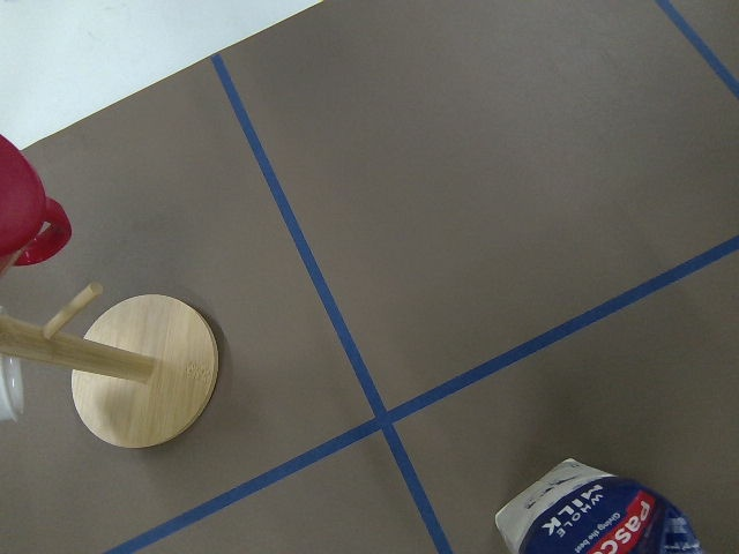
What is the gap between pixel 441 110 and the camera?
19.48 inches

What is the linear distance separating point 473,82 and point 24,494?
53.1cm

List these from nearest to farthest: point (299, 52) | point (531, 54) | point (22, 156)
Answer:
point (22, 156) → point (531, 54) → point (299, 52)

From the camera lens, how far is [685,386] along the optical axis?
406 mm

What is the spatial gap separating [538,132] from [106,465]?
46.6cm

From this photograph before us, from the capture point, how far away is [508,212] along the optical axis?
0.46 m

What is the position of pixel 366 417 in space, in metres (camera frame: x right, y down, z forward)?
(-0.003, 0.109, 0.428)

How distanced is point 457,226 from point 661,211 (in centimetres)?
16.7

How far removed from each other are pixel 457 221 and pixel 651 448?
9.07 inches

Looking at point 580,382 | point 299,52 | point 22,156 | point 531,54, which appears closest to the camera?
point 22,156

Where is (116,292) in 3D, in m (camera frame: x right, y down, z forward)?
(-0.229, 0.011, 0.485)

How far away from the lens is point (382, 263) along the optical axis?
0.46 meters

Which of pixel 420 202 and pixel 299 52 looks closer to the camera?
pixel 420 202

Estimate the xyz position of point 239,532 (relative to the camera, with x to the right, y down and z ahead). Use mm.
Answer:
(-101, 196, 416)

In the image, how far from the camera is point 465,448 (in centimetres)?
41.3

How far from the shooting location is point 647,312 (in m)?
0.42

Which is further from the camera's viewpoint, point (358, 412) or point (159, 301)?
point (159, 301)

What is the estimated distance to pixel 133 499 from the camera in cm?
43.3

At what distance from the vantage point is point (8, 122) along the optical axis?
0.65m

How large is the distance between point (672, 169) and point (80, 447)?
1.808 feet

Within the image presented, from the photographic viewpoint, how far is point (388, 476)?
415 mm

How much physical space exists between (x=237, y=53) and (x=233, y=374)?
1.055 ft

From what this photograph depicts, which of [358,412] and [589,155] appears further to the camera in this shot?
[589,155]
